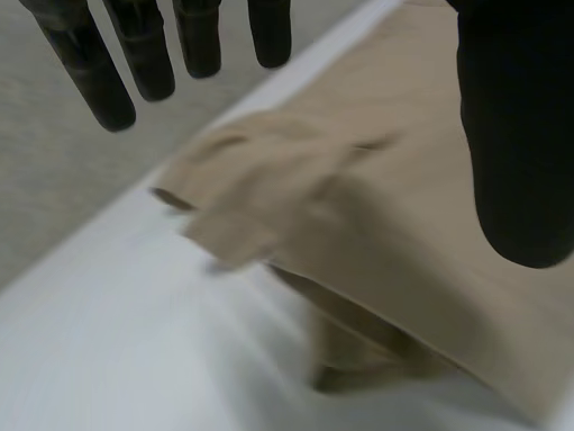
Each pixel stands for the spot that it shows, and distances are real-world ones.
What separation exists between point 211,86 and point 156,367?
0.490 metres

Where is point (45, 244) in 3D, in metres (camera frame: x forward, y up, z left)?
(0.687, -0.046, 0.382)

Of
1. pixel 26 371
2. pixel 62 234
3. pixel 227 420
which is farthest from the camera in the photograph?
pixel 62 234

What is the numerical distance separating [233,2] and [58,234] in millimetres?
475

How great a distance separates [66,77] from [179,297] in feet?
1.300

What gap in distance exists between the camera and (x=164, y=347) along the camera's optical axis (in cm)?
43.9

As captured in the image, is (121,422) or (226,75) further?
(226,75)

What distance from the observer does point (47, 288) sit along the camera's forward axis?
616 mm

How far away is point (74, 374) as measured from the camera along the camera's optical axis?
46.8cm

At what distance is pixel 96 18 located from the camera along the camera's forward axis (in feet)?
2.108

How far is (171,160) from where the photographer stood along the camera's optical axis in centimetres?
74.6

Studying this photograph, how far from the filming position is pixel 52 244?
691 mm

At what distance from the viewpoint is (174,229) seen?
22.90 inches

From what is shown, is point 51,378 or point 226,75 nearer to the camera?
point 51,378

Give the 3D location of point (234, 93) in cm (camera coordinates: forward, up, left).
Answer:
(77.0, 21.3, 9.3)

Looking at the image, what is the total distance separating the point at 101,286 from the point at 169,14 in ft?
1.418

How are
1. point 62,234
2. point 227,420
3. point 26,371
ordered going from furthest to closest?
1. point 62,234
2. point 26,371
3. point 227,420

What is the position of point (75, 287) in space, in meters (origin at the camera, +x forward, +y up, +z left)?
(0.586, -0.097, 0.284)

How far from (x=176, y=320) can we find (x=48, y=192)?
0.361 metres

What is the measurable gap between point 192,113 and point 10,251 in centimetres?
35.9

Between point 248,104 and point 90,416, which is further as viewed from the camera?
point 248,104

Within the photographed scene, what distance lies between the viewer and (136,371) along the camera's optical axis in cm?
43.2

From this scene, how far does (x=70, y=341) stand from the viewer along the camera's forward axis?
1.673 feet
